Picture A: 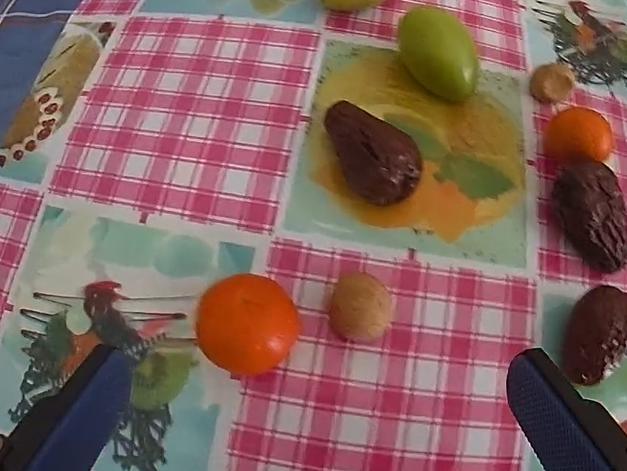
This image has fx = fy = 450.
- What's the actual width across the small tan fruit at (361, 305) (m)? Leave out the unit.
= 0.025
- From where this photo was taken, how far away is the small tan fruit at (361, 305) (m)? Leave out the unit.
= 0.163
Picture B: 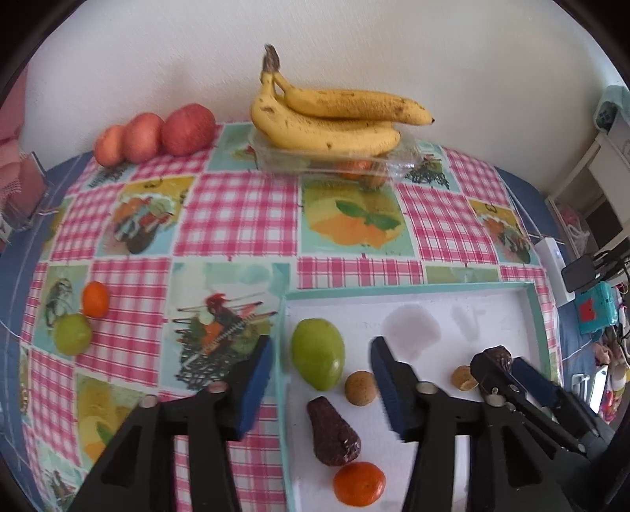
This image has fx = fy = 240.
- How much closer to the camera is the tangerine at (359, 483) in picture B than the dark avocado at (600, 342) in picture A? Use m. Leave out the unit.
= 0.036
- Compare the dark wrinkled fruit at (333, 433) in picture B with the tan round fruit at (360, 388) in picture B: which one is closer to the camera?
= dark wrinkled fruit
